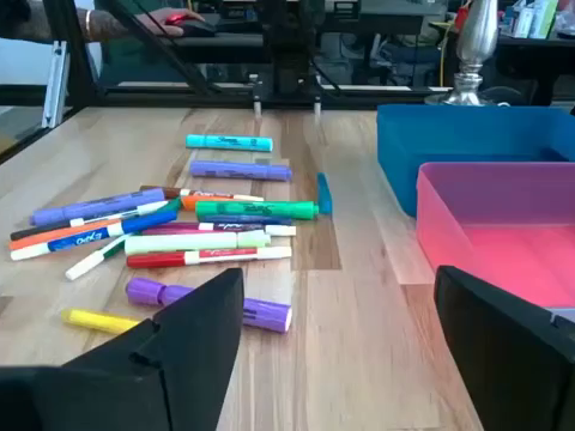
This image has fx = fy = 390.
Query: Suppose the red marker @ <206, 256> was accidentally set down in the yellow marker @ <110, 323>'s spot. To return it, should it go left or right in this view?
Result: right
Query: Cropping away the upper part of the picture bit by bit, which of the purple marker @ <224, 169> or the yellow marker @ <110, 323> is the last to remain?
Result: the yellow marker
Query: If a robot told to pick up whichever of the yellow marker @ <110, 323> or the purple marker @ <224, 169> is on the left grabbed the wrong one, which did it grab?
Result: the purple marker
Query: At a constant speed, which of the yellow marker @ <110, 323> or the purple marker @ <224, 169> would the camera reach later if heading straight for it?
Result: the purple marker
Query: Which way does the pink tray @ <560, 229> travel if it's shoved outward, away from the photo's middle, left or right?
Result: right
